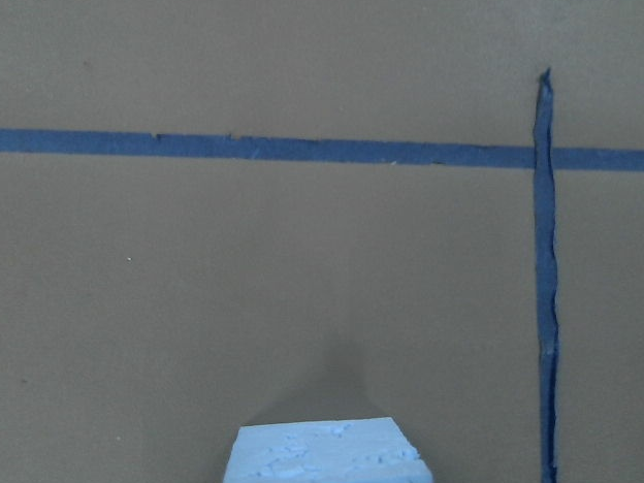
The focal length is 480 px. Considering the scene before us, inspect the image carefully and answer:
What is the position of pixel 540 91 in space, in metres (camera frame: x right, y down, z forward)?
(0.096, -0.066, 0.211)

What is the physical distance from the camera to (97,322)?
19.2 centimetres

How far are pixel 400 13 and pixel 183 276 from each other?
146mm

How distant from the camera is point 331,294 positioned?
0.199m

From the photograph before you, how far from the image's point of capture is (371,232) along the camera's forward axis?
0.661 feet

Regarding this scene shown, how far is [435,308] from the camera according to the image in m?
0.201

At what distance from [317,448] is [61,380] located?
0.106 meters

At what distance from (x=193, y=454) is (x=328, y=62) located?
171 mm

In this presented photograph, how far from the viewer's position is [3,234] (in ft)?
0.630

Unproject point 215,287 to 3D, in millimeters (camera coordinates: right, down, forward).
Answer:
(-44, 19, 196)

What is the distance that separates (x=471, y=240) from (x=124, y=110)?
0.508ft

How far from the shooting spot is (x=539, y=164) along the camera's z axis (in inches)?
8.16

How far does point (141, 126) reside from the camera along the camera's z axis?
19.9 centimetres

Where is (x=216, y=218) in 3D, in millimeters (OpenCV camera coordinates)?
(-44, -10, 198)

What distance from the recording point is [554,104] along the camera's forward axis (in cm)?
21.1

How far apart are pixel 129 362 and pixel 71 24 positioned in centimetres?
14.2

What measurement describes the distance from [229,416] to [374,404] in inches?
2.31

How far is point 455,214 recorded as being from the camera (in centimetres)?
20.4
